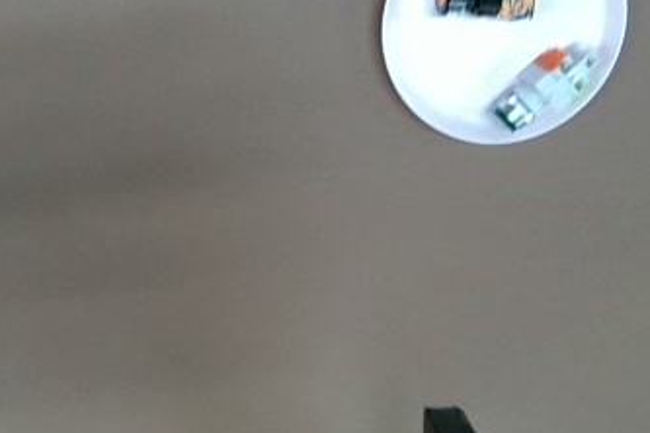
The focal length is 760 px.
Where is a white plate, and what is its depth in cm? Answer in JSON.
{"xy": [451, 63], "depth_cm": 59.1}
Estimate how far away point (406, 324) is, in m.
0.665
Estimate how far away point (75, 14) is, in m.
0.583
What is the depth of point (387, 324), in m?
0.665
